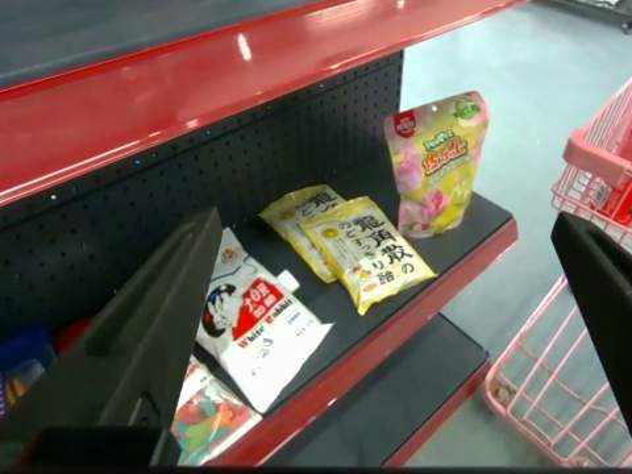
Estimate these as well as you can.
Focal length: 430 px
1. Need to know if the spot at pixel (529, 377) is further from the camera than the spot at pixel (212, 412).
yes
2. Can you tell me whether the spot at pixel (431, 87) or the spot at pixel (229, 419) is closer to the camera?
the spot at pixel (229, 419)
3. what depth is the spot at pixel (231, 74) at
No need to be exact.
23 centimetres
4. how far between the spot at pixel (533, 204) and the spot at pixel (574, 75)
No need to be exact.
121 centimetres
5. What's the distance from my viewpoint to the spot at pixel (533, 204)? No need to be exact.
151 centimetres
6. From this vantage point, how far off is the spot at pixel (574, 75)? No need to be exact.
222 centimetres
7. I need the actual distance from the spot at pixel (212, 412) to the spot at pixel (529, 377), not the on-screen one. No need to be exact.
79 centimetres
